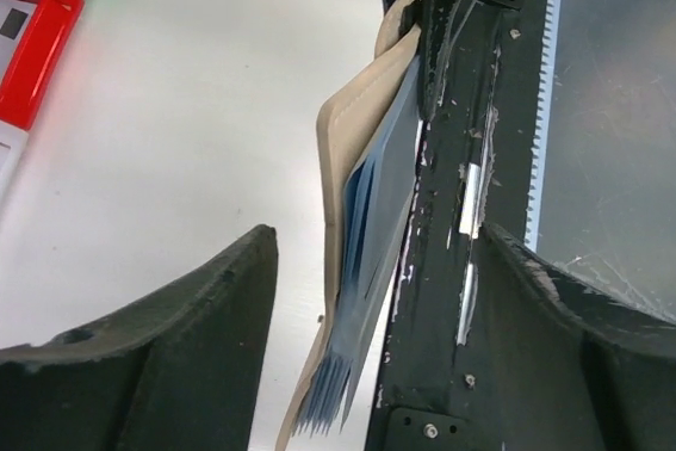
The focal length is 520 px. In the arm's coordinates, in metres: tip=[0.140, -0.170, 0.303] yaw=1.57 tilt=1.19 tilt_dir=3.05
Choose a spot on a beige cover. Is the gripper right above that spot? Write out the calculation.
Beige cover: at (351, 112)
Spot straight below the gripper: (375, 235)
Gap right in the picture ≈ -0.013 m
Gap up in the picture ≈ 0.024 m
Picture right, in the arm's axes = (cos(yaw), sin(yaw)) = (cos(1.57), sin(1.57)) = (0.001, 1.000)
Picture up, in the arm's axes = (-sin(yaw), cos(yaw)) = (-1.000, 0.001)
Move = gap right × picture right + gap up × picture up = -0.013 × (0.001, 1.000) + 0.024 × (-1.000, 0.001) = (-0.024, -0.013) m
New position = tip + move = (0.140, -0.170) + (-0.024, -0.013) = (0.116, -0.183) m
Distance to move = √((-0.024)² + (-0.013)²) = 0.027 m
Lined up (within 0.02 m)? 0.027 ≥ 0.02, so no
